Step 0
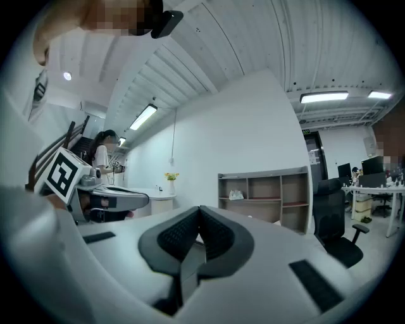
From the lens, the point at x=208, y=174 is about 49.1 inches away.
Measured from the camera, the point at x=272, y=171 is 32.1 inches away.
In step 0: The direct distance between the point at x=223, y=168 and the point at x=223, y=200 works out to 15.3 inches.
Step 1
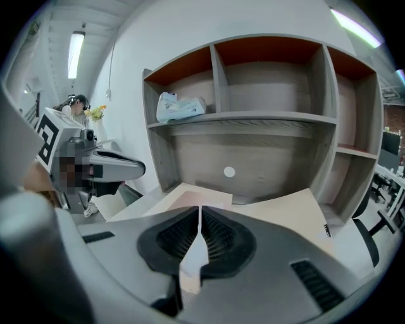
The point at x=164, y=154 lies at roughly 18.5 inches from the camera.
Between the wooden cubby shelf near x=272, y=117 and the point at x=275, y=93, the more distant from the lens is the point at x=275, y=93.
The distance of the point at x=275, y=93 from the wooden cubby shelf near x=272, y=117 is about 5.6 inches.
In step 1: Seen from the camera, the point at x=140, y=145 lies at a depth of 25.1 inches.
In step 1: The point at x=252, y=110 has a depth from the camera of 11.1 inches.
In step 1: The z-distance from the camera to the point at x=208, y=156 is 16.8 inches.
